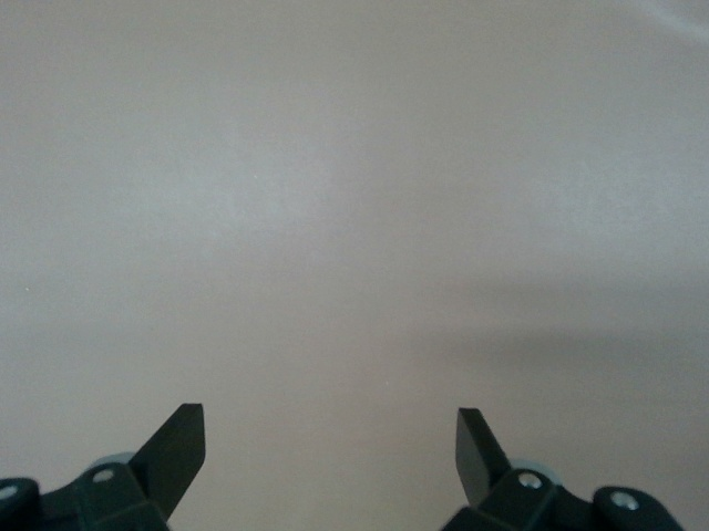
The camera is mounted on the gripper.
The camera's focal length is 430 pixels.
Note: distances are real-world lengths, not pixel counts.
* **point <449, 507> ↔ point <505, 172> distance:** 48.4 centimetres
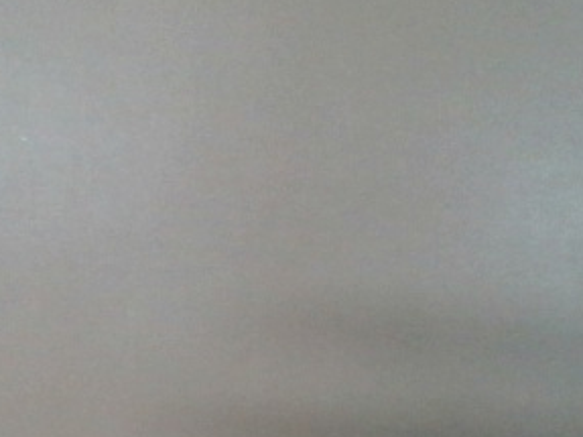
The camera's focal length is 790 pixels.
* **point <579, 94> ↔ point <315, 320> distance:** 22.6 centimetres
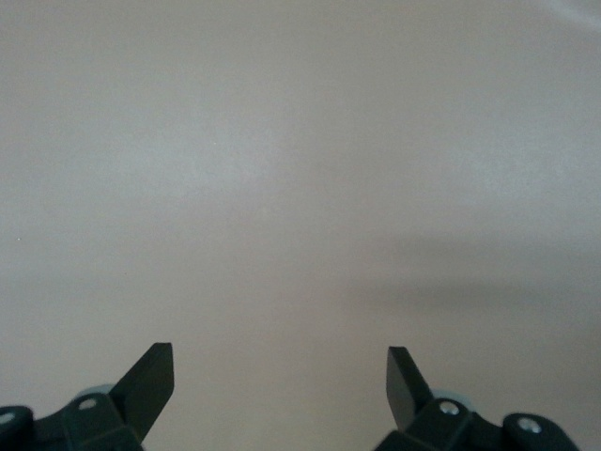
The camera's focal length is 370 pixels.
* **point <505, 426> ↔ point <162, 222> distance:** 59.3 centimetres
